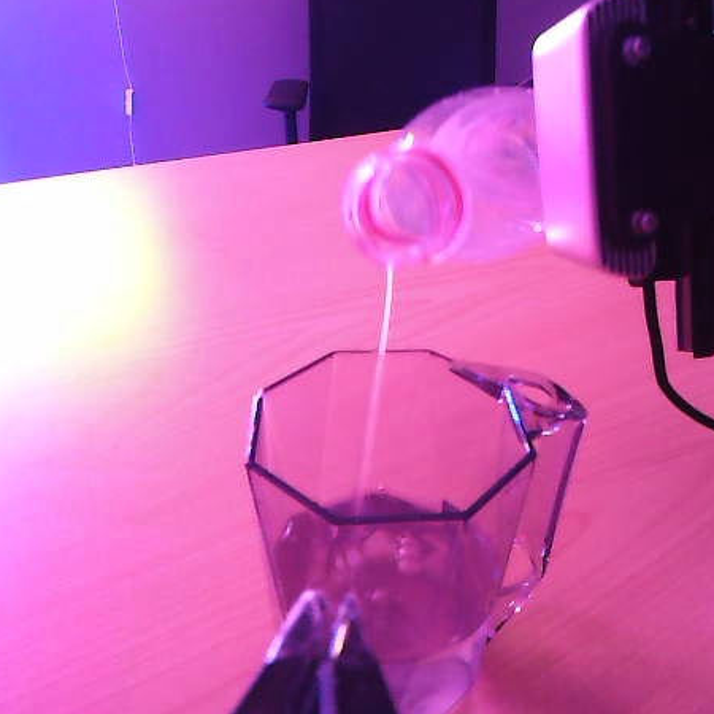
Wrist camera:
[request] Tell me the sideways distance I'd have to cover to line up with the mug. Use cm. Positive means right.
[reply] 0.9
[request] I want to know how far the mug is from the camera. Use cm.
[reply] 25.6
